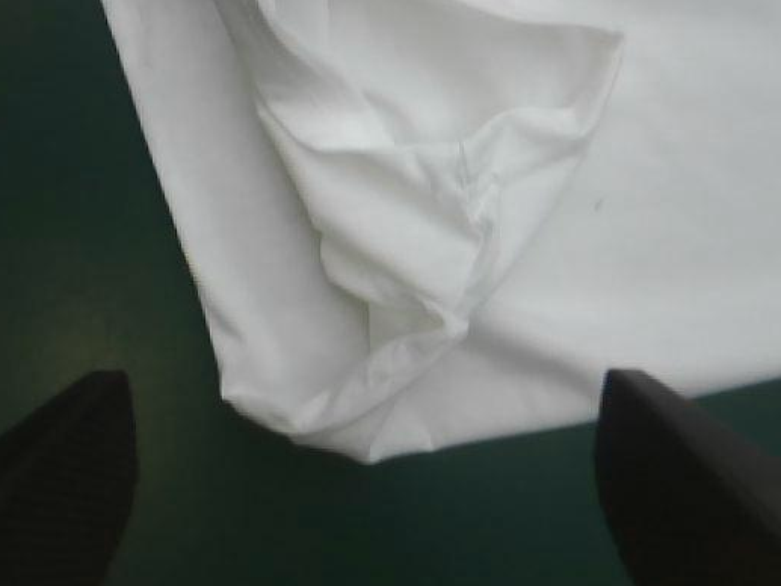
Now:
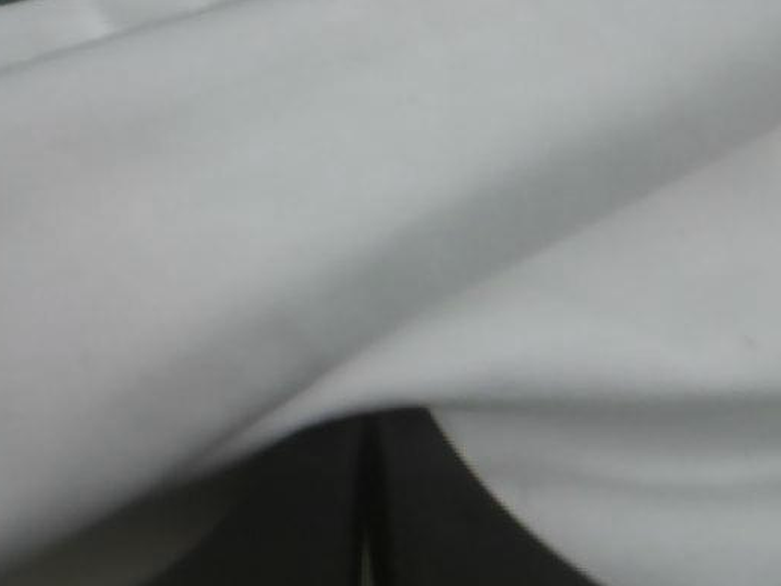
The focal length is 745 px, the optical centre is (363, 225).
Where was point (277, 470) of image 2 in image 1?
on the gripper
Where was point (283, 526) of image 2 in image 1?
on the gripper
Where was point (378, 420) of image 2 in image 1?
on the gripper
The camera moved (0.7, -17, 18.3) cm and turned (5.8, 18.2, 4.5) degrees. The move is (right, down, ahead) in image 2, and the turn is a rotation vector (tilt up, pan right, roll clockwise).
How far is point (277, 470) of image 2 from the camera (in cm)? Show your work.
Match in image 1: it moves with the camera, so can't triangulate
Estimated depth ≈ 8.6 cm
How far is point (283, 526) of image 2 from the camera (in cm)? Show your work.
Match in image 1: it moves with the camera, so can't triangulate
Estimated depth ≈ 7.4 cm
